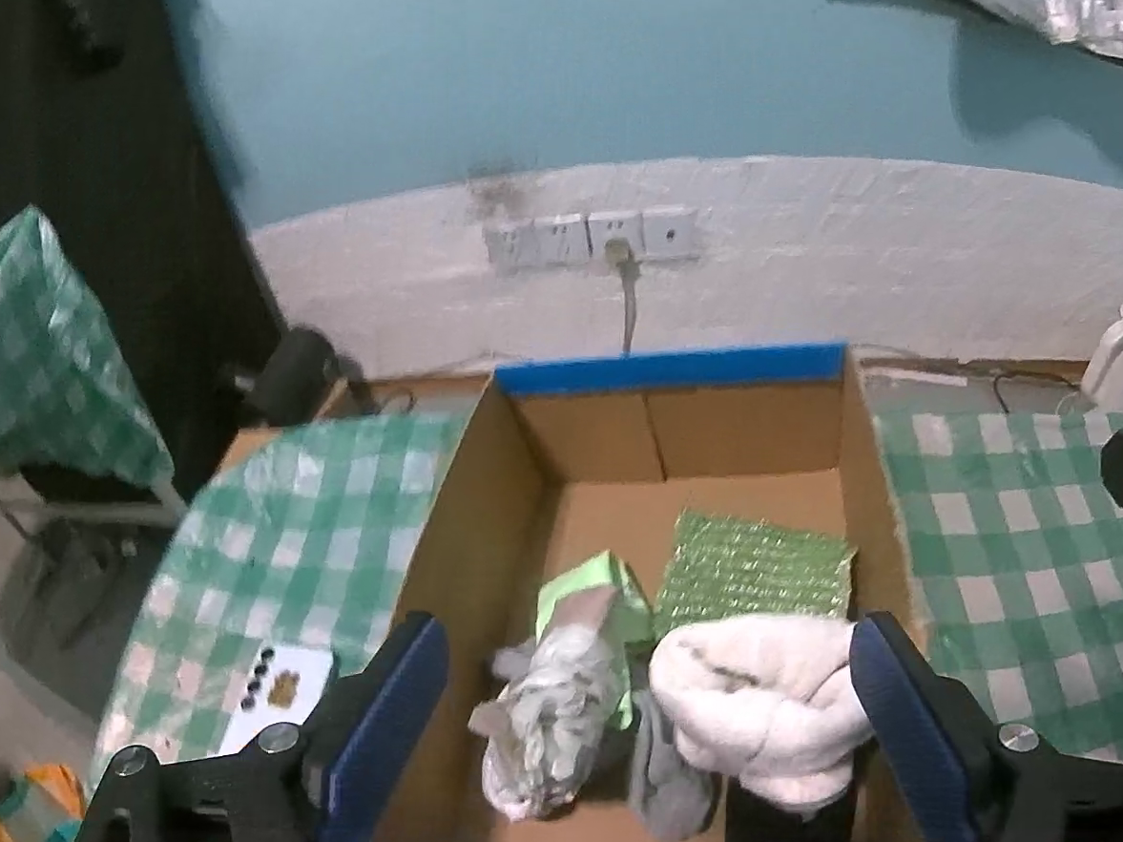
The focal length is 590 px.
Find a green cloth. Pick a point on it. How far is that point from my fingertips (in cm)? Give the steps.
Where the fingertips would meet: at (645, 609), depth ≈ 13.1 cm
Green cloth: at (726, 569), depth ≈ 31.9 cm
Forward = object depth - fingertip depth = 31.9 - 13.1 = 18.8 cm
Right of the fingertips ≈ 4.5 cm
Down from the fingertips ≈ 2.8 cm
Distance = √(forward² + right² + down²) = √(18.8² + 4.5² + 2.8²) = 19.5 cm
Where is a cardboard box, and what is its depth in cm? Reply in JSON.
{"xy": [578, 456], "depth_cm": 42.0}
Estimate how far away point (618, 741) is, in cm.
25.0
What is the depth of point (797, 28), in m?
0.618
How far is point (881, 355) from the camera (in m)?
1.010
